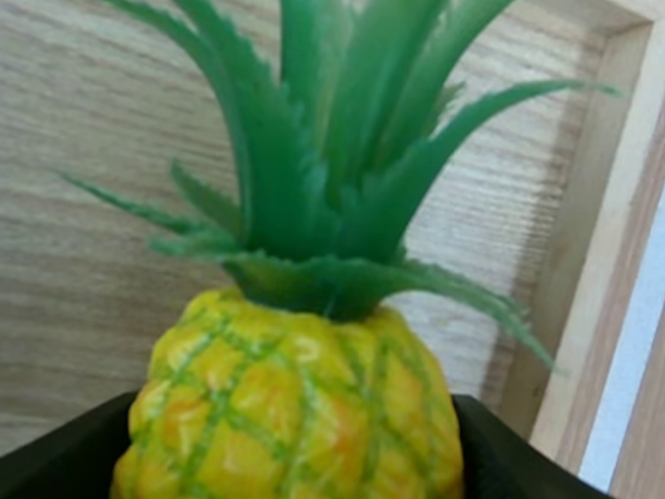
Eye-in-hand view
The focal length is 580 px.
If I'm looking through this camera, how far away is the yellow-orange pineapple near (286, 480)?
0.073 m.
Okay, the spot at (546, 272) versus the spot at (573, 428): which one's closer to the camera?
The spot at (546, 272).
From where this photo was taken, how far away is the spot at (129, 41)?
0.114 m.
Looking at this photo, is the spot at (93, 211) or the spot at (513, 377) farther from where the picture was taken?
The spot at (513, 377).
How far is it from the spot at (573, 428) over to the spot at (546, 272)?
0.053 m.
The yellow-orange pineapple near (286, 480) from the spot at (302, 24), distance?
0.062 m.
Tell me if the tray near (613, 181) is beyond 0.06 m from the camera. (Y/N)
Y.
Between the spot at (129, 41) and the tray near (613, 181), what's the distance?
0.105 m.
